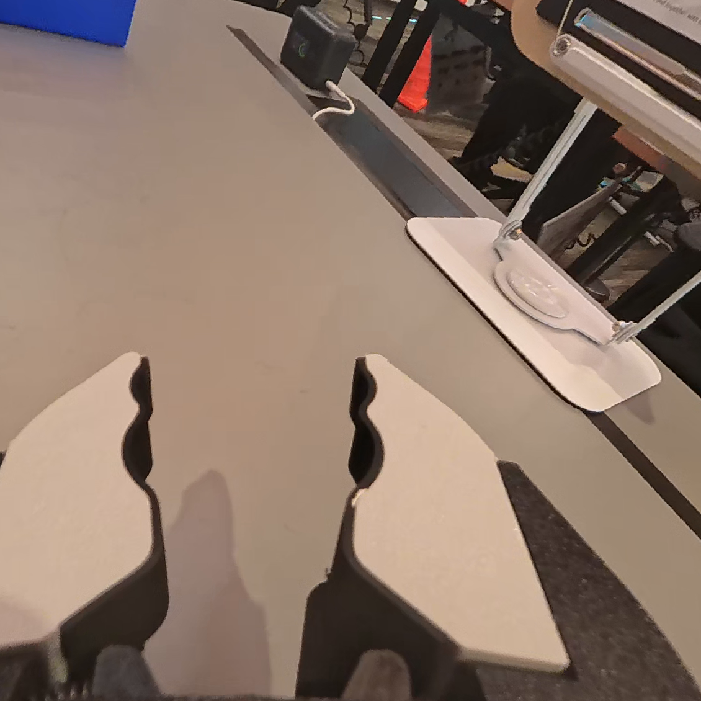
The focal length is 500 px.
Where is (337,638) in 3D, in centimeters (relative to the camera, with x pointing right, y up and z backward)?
(-0.7, -11.3, -18.7)

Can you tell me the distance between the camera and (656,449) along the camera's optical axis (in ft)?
1.355

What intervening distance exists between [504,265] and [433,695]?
470 millimetres

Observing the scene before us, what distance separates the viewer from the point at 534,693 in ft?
0.193

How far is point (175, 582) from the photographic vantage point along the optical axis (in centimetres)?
17.2

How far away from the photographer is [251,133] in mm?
474

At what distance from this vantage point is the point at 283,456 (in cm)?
23.7

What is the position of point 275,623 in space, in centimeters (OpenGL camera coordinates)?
(-3.0, -10.6, -18.1)

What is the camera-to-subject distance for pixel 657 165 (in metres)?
1.501

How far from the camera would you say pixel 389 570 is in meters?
0.070

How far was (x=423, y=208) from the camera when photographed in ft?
1.745

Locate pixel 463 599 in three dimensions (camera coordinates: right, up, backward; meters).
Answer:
(0.014, -0.034, -0.068)

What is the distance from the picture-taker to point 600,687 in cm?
6.1
